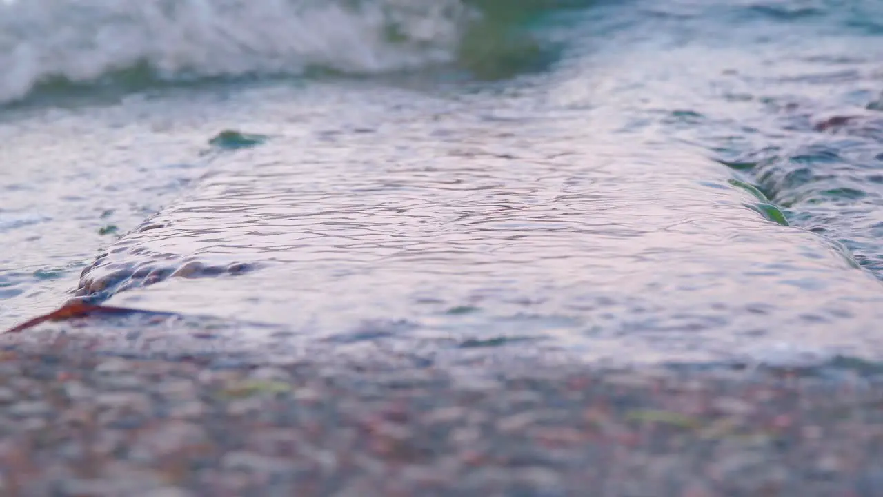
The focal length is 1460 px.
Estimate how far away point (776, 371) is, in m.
0.934
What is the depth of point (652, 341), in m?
0.994
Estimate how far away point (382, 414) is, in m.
0.881
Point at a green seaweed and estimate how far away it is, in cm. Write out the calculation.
Position in the image: (664, 418)
Edge pixels: (626, 414), (701, 423)
Size in pixels = sqrt((701 - 626)^2 + (423 - 414)^2) = 76 px
Real size ≈ 4.5 cm
Depth = focal length * real size / size in pixels = 1460 * 4.5 / 76 = 86.4 cm
